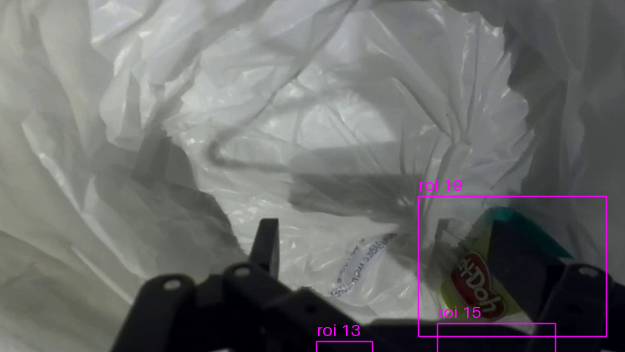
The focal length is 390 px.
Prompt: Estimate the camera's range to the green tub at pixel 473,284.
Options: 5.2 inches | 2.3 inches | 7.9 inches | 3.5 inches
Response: 7.9 inches

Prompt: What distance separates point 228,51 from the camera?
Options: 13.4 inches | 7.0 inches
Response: 7.0 inches

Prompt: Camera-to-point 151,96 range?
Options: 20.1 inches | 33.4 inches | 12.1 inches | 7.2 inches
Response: 7.2 inches

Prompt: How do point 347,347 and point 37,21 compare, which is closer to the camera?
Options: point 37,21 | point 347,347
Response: point 347,347

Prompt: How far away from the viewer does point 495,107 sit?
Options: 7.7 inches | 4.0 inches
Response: 7.7 inches

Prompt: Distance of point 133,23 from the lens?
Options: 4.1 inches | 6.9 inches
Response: 6.9 inches

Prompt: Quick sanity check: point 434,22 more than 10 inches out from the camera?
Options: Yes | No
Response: No

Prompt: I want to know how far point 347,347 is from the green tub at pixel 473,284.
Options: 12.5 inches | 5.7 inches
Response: 5.7 inches

